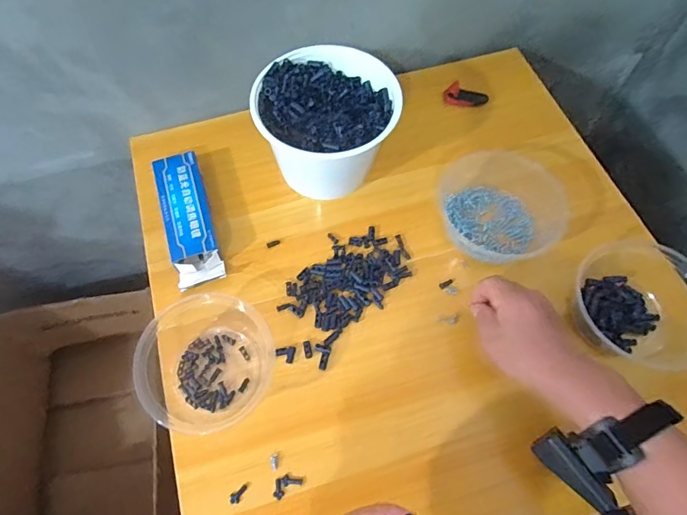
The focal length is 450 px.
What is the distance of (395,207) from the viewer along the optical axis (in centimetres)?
58.2

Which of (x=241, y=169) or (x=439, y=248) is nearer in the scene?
(x=439, y=248)

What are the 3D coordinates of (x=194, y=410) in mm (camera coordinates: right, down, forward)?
(-157, 161, 454)

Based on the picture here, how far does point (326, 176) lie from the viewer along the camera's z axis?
1.866 feet

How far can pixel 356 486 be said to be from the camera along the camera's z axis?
1.432 ft

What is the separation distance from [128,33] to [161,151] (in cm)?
15.5

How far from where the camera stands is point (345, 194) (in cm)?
58.7

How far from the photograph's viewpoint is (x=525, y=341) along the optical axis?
0.422m

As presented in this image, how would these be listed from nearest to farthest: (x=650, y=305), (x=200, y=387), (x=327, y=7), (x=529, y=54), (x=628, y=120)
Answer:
(x=200, y=387)
(x=650, y=305)
(x=327, y=7)
(x=529, y=54)
(x=628, y=120)

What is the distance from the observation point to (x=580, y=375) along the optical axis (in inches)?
15.82

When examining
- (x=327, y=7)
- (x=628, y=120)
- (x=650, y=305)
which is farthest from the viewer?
(x=628, y=120)

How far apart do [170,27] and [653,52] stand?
765 millimetres

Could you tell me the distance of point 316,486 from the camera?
0.434 metres

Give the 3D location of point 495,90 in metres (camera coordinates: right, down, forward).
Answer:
(0.208, -0.231, 0.651)

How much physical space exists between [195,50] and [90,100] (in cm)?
15.1

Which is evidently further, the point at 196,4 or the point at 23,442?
the point at 23,442

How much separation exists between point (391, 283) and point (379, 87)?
235 mm

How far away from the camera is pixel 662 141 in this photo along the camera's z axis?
835mm

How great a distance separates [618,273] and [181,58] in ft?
1.894

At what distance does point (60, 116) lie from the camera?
22.03 inches

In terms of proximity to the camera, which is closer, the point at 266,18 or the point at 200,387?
the point at 200,387

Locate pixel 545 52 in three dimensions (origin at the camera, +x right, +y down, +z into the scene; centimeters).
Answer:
(31.0, -31.7, 73.4)

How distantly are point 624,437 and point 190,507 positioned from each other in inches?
15.21
